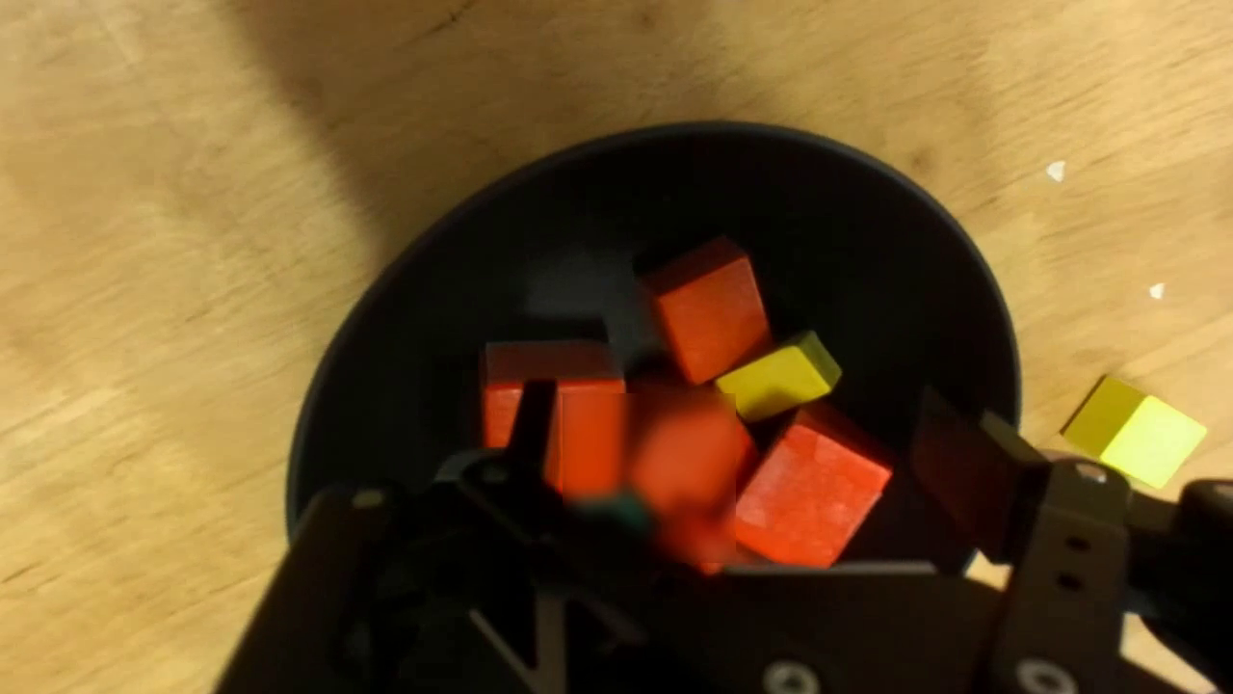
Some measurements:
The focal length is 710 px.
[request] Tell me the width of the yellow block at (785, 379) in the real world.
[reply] 1.7 centimetres.
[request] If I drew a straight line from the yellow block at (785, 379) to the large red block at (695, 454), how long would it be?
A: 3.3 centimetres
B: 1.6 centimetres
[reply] A
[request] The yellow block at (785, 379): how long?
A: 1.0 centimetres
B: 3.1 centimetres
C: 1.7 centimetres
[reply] B
